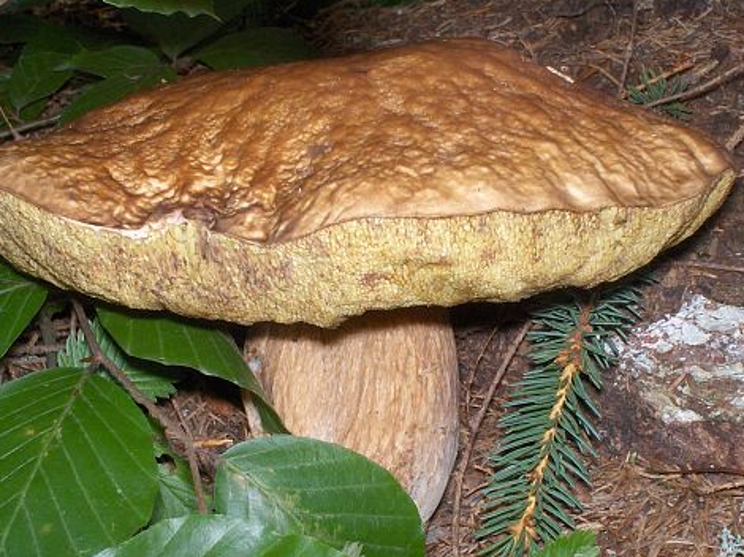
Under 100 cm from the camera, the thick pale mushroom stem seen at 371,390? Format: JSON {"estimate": true}
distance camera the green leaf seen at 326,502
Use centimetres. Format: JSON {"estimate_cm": 41.2}
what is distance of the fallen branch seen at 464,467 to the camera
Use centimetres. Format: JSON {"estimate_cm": 49.3}
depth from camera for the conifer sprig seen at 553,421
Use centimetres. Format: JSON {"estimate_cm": 46.1}
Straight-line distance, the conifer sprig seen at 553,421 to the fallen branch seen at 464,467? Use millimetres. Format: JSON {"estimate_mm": 46}
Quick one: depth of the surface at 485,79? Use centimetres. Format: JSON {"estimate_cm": 40.3}
